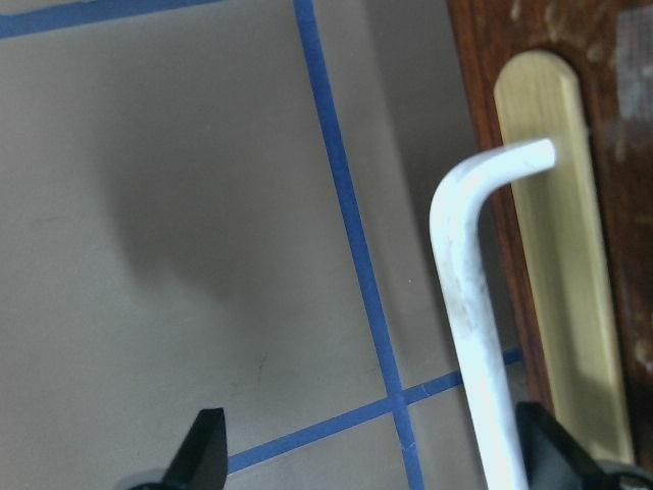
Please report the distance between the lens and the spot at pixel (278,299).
26 cm
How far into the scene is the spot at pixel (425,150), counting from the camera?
27 cm
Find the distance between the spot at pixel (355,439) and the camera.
28 cm
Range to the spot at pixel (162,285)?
24 cm
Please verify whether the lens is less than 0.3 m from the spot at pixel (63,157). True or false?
True
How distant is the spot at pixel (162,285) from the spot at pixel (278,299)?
6 cm
